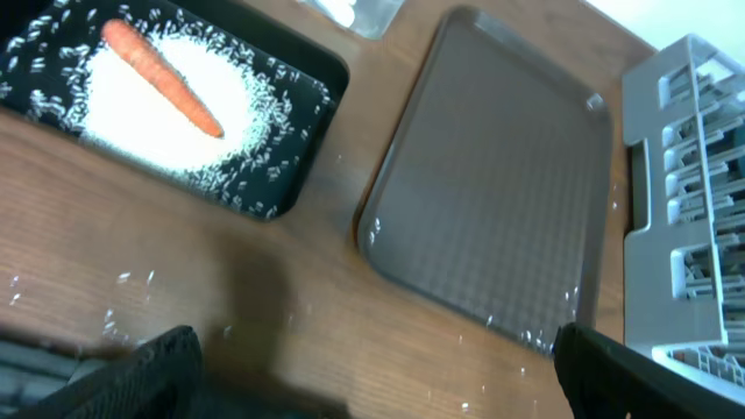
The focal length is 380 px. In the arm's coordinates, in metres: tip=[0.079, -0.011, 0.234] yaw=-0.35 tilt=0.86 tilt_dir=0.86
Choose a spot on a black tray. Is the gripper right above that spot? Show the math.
Black tray: pixel (262, 198)
Spot straight below the gripper: (259, 341)
Error right in the picture ≈ -0.011 m
Error up in the picture ≈ 0.123 m
Picture right, in the arm's axes = (cos(yaw), sin(yaw)) = (cos(-0.35), sin(-0.35)) = (0.939, -0.343)
Picture up, in the arm's axes = (-sin(yaw), cos(yaw)) = (0.343, 0.939)
Move = error right * picture right + error up * picture up = -0.011 * (0.939, -0.343) + 0.123 * (0.343, 0.939) = (0.032, 0.119) m
Goal = tip + move = (0.079, -0.011) + (0.032, 0.119) = (0.111, 0.108) m
Length of the move = sqrt(0.032^2 + 0.119^2) = 0.123 m
Lined up (within 0.02 m)? 0.123 >= 0.02, so no
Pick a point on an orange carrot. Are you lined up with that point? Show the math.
Orange carrot: pixel (133, 48)
Spot straight below the gripper: (259, 341)
Error right in the picture ≈ -0.130 m
Error up in the picture ≈ 0.229 m
Picture right, in the arm's axes = (cos(yaw), sin(yaw)) = (cos(-0.35), sin(-0.35)) = (0.939, -0.343)
Picture up, in the arm's axes = (-sin(yaw), cos(yaw)) = (0.343, 0.939)
Move = error right * picture right + error up * picture up = -0.130 * (0.939, -0.343) + 0.229 * (0.343, 0.939) = (-0.044, 0.260) m
Goal = tip + move = (0.079, -0.011) + (-0.044, 0.260) = (0.035, 0.249) m
Length of the move = sqrt((-0.044)^2 + 0.260^2) = 0.264 m
Lined up (within 0.02 m)? 0.264 >= 0.02, so no
